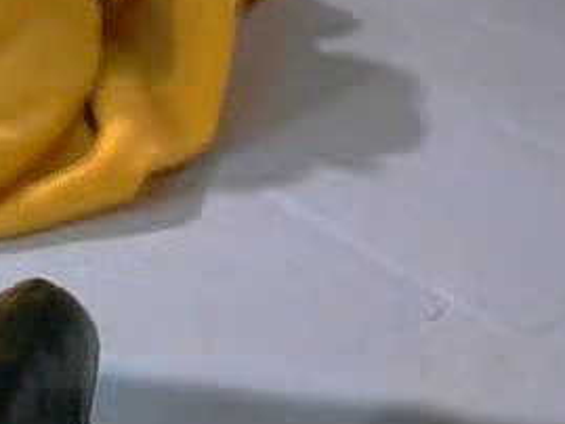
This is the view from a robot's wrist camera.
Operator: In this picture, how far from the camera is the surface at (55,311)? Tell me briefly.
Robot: Looks like 9.2 centimeters.
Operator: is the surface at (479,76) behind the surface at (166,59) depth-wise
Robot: Yes
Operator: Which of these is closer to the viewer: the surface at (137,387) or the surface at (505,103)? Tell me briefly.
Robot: It's the surface at (137,387).
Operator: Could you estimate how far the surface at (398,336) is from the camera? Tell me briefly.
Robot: Its depth is about 19.2 centimeters.
